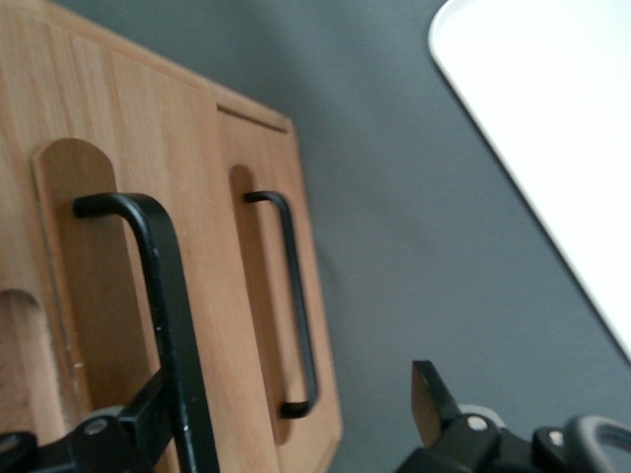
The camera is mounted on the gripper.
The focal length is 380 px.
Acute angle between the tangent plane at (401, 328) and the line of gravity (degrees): 90 deg
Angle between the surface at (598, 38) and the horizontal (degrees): 0 deg
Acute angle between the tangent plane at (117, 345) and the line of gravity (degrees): 1 deg
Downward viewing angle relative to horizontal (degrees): 70 deg
